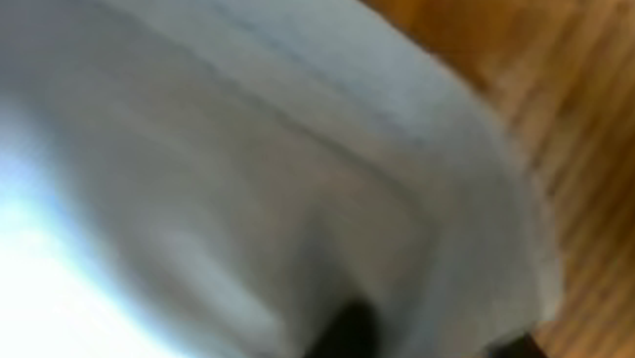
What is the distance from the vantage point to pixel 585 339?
0.10 meters

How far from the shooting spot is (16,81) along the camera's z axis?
0.240 ft

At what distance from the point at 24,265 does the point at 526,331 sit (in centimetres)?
7.3

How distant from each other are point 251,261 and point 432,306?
26 mm

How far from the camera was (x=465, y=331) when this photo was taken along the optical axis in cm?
9.6

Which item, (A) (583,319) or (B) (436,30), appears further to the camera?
(A) (583,319)

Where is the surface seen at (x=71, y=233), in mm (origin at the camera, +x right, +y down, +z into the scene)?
(-30, 6, 87)

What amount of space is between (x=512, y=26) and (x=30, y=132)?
0.183ft

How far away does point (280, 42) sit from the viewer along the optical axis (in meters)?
0.07

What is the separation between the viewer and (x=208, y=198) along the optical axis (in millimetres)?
83

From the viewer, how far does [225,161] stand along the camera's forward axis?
0.08 meters

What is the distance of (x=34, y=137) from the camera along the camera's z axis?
7.7cm

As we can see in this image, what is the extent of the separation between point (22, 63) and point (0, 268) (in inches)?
1.26

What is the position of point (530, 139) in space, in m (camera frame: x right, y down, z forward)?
(0.027, -0.005, 0.078)

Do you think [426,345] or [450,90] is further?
[426,345]

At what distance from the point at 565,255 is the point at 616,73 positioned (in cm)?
3.1

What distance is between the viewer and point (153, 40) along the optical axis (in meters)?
0.07

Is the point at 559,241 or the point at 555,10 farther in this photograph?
the point at 559,241

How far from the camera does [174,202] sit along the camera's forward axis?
0.08 m

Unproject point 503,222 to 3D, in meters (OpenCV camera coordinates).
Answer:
(0.026, 0.006, 0.085)

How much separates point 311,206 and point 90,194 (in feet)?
0.09
